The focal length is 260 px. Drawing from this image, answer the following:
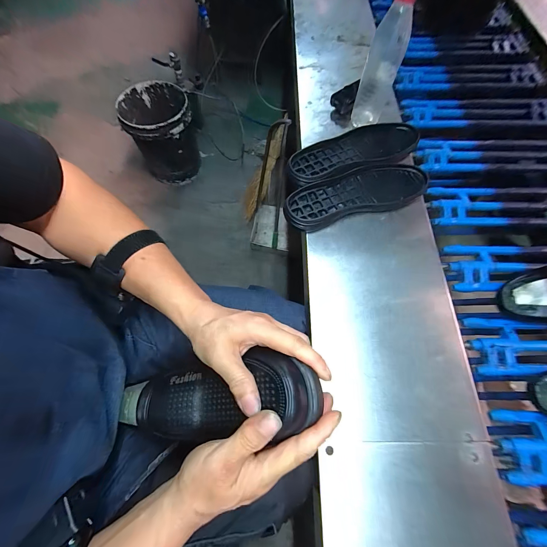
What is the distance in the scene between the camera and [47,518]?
0.698ft

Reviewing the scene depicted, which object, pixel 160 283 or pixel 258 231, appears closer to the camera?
pixel 160 283

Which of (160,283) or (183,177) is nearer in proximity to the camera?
(160,283)

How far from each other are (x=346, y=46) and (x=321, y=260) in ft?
2.216

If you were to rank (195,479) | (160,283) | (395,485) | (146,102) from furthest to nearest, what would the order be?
1. (146,102)
2. (395,485)
3. (160,283)
4. (195,479)

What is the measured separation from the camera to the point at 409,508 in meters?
0.325

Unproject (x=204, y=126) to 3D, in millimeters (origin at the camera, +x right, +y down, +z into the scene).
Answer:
(-419, -894, 1582)

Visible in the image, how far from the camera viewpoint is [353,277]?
448 millimetres

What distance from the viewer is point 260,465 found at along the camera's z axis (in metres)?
0.217

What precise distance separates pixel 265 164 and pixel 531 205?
1.014 m

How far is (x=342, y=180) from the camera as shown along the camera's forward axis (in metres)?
0.513

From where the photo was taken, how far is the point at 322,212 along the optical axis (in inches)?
19.04

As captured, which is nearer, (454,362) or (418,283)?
(454,362)

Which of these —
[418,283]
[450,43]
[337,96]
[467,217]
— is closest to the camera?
[418,283]

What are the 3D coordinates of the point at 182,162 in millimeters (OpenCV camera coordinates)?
(-466, -570, 1337)

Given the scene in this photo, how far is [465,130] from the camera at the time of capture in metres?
0.635

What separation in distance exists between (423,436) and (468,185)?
0.508 meters

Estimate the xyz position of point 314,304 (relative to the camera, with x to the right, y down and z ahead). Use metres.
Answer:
(0.069, 0.052, 0.436)

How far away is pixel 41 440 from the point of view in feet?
0.601

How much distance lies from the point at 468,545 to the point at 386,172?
56.9 centimetres

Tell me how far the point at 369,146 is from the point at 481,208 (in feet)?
0.885

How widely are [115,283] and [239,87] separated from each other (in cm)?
181.6

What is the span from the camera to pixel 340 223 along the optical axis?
1.599 feet
